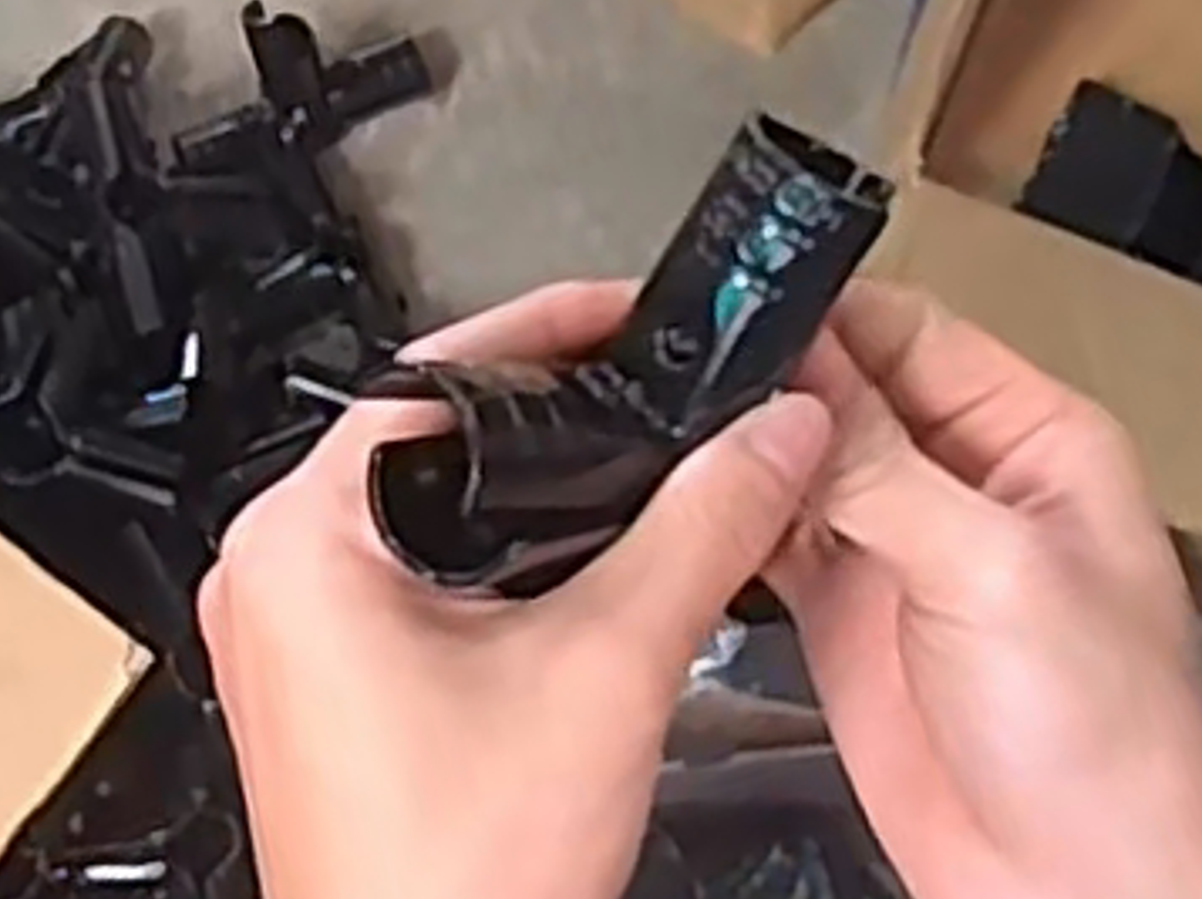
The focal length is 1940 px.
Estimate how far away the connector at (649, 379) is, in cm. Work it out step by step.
Endpoints: (392, 559), (849, 156)
Real size ≈ 10.4 cm
Apparent size = √((849 − 392)² + (559 − 156)²) = 609 px
Distance from the camera = focal length × real size ÷ apparent size = 1940 × 10.4 ÷ 609 = 33.1 cm
